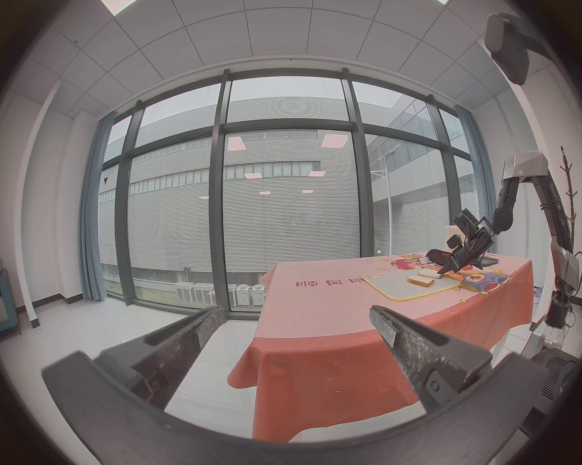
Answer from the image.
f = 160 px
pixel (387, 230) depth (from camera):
149 cm.
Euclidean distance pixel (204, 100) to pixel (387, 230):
258 cm.
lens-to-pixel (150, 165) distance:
146 cm.
